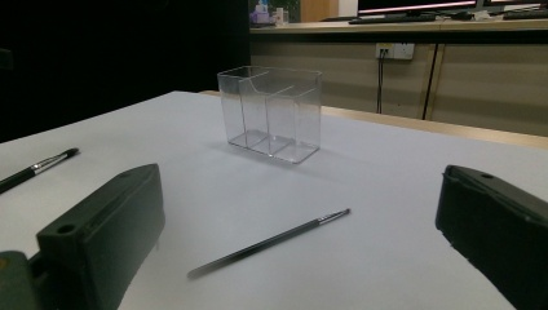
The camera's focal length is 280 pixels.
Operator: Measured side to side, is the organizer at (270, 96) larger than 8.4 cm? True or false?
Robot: true
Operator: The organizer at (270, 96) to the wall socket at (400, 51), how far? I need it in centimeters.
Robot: Around 126.7 cm.
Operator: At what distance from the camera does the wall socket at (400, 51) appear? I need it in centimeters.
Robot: Roughly 134.3 cm from the viewpoint.
